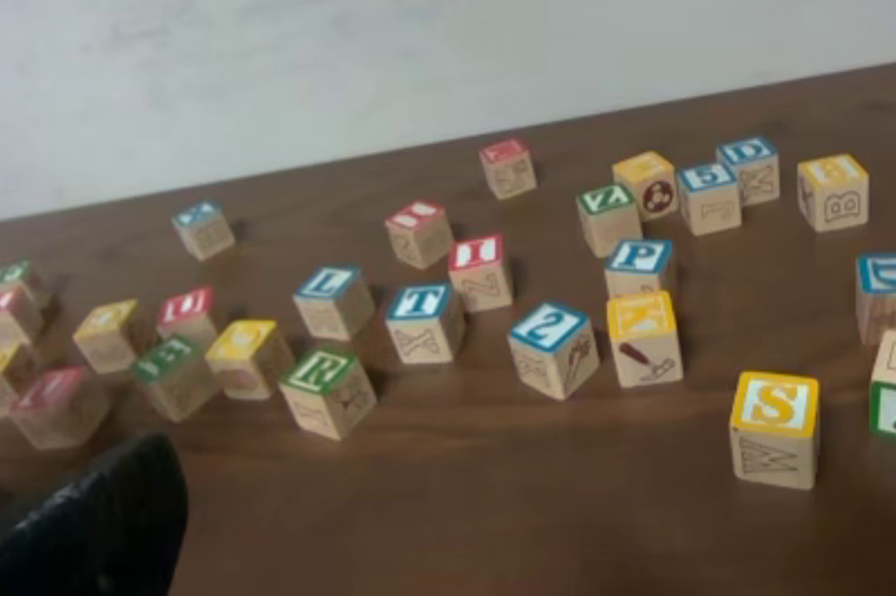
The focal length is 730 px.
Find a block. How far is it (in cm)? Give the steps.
Position in the image: (778, 399)
Opposite edges: (769, 483), (781, 374)
Apparent size = √((781 − 769)² + (483 − 374)²) = 110 px
Real size ≈ 4.2 cm
Distance from the camera = focal length × real size / apparent size = 730 × 4.2 / 110 = 27.9 cm
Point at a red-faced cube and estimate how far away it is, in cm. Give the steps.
Position in the image: (480, 274)
Opposite edges: (471, 239), (486, 307)
Apparent size = √((486 − 471)² + (307 − 239)²) = 70 px
Real size ≈ 4.0 cm
Distance from the camera = focal length × real size / apparent size = 730 × 4.0 / 70 = 41.7 cm
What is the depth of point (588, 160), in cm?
55.1
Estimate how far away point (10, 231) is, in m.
0.681
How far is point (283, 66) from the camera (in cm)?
61.4
